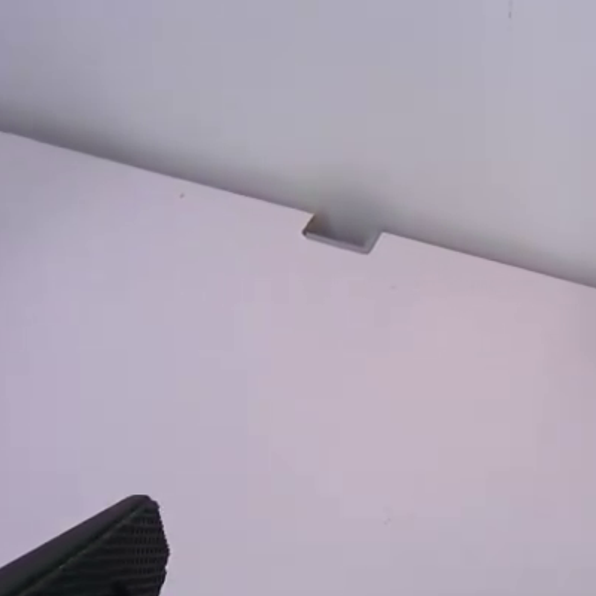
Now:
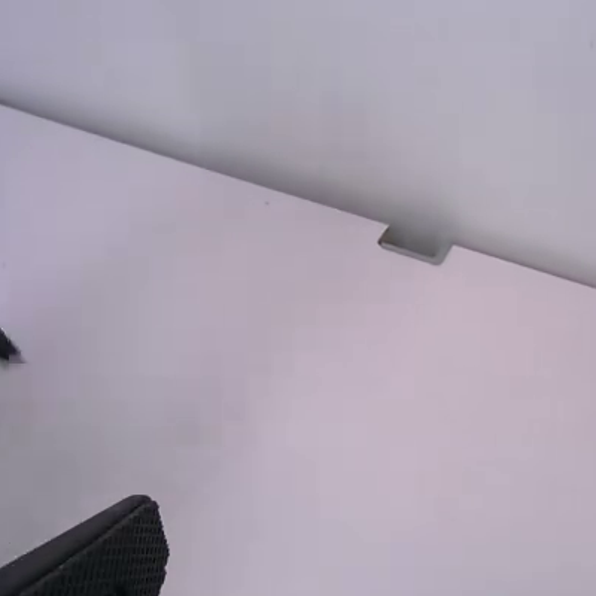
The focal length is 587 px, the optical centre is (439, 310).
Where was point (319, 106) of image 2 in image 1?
[229, 88]
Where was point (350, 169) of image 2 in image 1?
[269, 155]
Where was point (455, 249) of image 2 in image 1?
[384, 236]
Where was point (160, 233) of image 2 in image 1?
[58, 234]
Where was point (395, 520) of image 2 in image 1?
[328, 535]
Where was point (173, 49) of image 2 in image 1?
[59, 28]
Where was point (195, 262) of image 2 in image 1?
[100, 265]
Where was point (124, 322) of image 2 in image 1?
[18, 336]
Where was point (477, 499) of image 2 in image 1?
[416, 505]
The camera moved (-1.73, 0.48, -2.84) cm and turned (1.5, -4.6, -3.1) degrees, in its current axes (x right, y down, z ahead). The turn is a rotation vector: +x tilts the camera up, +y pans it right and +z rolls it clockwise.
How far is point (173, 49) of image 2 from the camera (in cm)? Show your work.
Match in image 1: (59, 28)
Lens distortion: too large to triangulate
Depth by eye ≈ 54.7 cm
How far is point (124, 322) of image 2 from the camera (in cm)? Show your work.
Match in image 1: (18, 336)
Lens distortion: too large to triangulate
Depth by eye ≈ 47.3 cm
